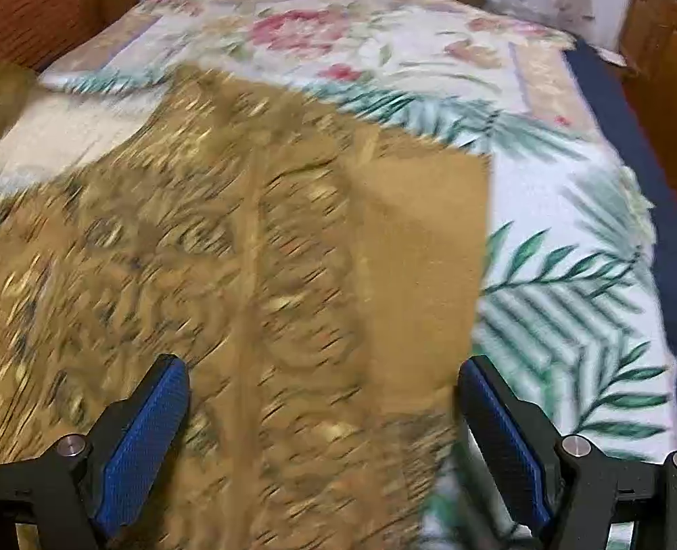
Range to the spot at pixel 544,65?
84.7 cm.
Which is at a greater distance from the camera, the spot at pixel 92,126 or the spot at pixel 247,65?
The spot at pixel 247,65.
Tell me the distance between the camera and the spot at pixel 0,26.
66.1 cm.
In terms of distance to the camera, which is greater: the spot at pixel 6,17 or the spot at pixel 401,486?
The spot at pixel 6,17.
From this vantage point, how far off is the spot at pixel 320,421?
11.5 cm.
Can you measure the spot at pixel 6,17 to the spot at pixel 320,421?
120.7 cm.
